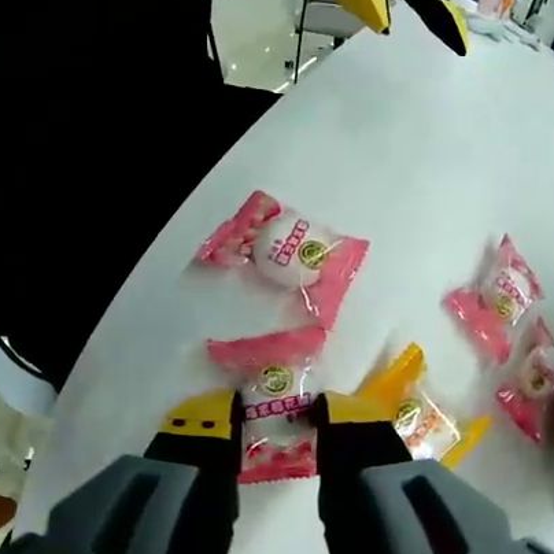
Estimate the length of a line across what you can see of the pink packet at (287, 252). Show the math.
Actual size ≈ 7.0 cm
Edges: (228, 221), (349, 285)
Apparent size = √((349 - 228)² + (285 - 221)²) = 137 px
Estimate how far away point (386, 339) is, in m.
0.135
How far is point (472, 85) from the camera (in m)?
0.259
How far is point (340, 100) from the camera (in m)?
0.217
